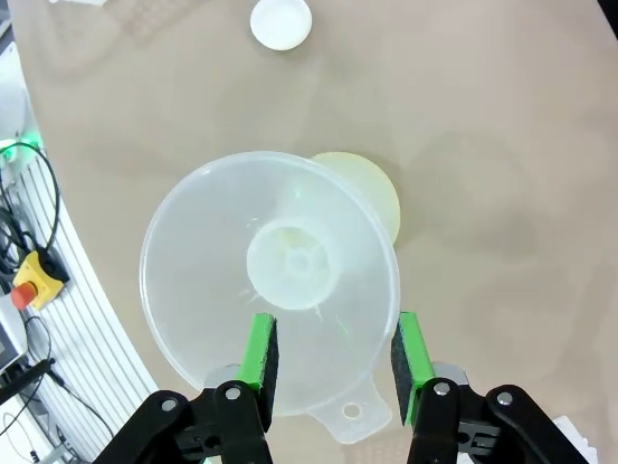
depth of point <469, 405>
A rough figure will do.
4 inches
Estimate how far from the lens point <370, 17> is. A rough figure will do.
12 inches
What's farther from the viewpoint: point <171, 413> or point <301, 273>?
point <301, 273>
For point <63, 230> and point <381, 188>, which is farther from the camera?
point <63, 230>
